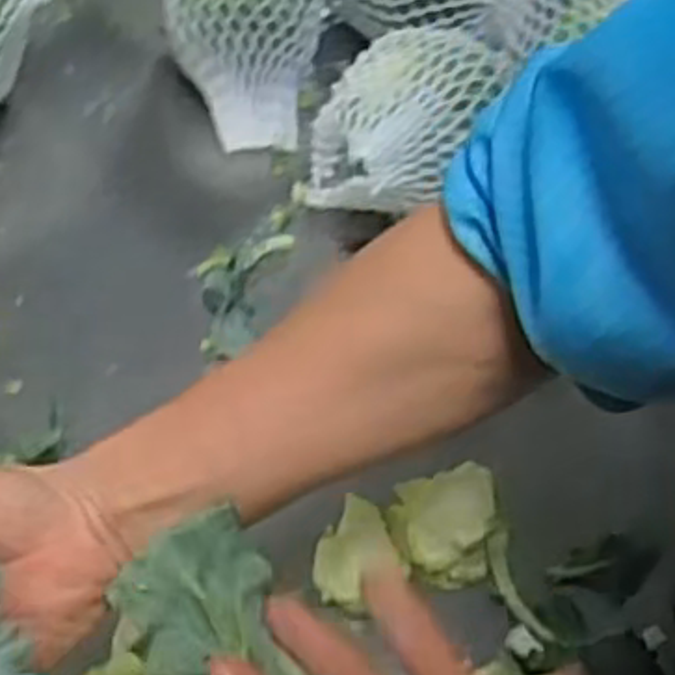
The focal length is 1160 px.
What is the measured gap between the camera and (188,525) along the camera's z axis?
17.04 inches

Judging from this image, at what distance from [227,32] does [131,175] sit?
11.5 centimetres

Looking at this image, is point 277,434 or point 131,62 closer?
point 277,434

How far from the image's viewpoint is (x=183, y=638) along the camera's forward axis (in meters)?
0.43

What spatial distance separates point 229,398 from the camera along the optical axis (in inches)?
16.96

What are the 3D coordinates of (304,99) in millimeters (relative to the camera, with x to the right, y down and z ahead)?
(-24, -169, 816)

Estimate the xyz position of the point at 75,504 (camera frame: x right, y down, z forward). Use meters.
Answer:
(-0.095, 0.060, 0.423)

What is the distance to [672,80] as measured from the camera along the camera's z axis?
1.056ft

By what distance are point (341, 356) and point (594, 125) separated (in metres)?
0.13

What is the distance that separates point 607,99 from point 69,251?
1.471 ft

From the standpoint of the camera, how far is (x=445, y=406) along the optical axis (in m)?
0.43

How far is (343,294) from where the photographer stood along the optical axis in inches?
17.46

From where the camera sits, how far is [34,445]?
611 millimetres

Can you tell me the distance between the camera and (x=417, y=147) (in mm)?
667

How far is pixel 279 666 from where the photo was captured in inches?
17.89

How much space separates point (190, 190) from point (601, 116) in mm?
460

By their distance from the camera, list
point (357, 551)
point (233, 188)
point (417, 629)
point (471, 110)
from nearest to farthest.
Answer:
point (417, 629) < point (357, 551) < point (471, 110) < point (233, 188)

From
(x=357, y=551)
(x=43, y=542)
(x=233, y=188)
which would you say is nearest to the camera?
(x=43, y=542)

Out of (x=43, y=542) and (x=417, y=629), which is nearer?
(x=43, y=542)

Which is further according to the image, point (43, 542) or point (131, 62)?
point (131, 62)

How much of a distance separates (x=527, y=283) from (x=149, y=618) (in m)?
0.18

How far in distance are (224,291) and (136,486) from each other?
0.27m

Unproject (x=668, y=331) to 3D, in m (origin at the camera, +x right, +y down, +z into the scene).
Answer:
(0.106, -0.002, 0.377)
